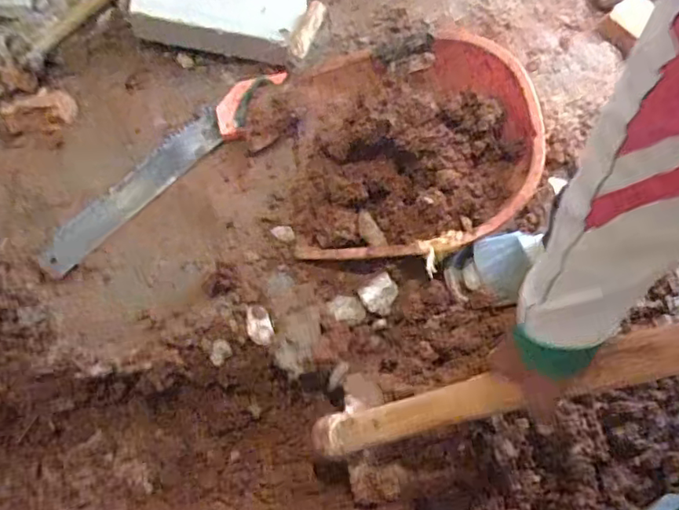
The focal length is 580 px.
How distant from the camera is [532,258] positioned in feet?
2.87

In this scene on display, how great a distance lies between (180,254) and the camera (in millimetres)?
961

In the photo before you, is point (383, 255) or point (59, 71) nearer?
point (383, 255)

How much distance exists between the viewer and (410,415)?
2.037 ft

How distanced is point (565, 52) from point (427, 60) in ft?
1.09

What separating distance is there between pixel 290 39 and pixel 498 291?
58.2cm

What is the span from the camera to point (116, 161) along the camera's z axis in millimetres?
1024

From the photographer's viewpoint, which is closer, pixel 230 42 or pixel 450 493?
pixel 450 493

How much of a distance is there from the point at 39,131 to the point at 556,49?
99.5 centimetres

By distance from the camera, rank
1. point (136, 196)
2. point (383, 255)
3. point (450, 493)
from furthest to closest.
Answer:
point (136, 196) > point (383, 255) > point (450, 493)

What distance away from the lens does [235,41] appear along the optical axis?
3.518 feet

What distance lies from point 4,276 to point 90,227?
0.519 feet

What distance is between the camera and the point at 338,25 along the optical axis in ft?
3.88

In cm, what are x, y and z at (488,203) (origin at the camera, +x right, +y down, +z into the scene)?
(23.8, -8.1, 90.9)

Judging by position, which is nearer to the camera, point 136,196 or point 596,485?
point 596,485

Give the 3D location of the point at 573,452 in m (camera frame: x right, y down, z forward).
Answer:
(0.323, 0.272, 0.774)

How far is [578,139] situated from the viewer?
105.5 cm

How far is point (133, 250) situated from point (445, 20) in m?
0.77

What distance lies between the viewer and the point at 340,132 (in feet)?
3.29

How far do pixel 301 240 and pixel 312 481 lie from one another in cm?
38.5

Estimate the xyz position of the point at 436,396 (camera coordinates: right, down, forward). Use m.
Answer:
(0.102, 0.150, 0.601)

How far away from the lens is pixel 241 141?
40.62 inches

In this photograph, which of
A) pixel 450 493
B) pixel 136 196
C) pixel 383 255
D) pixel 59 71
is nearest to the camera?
pixel 450 493
